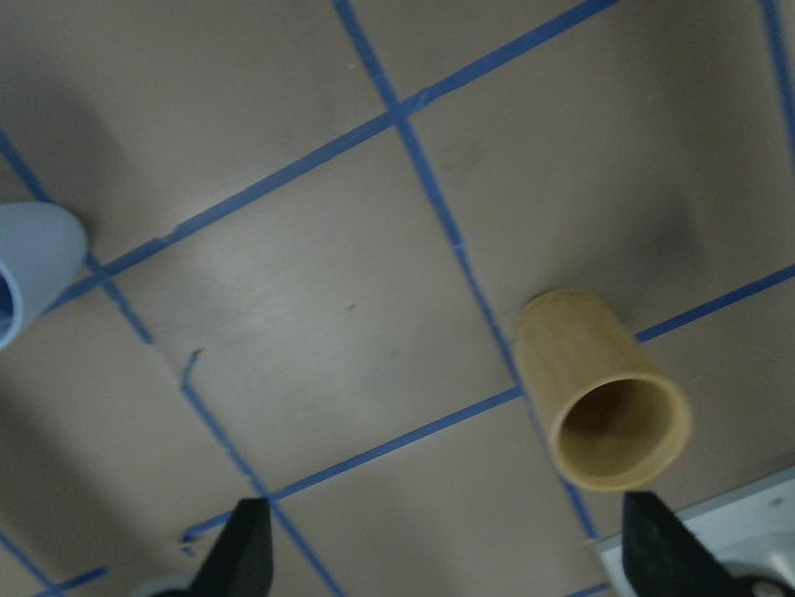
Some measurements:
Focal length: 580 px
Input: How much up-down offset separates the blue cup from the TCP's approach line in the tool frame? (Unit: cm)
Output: About 7.2 cm up.
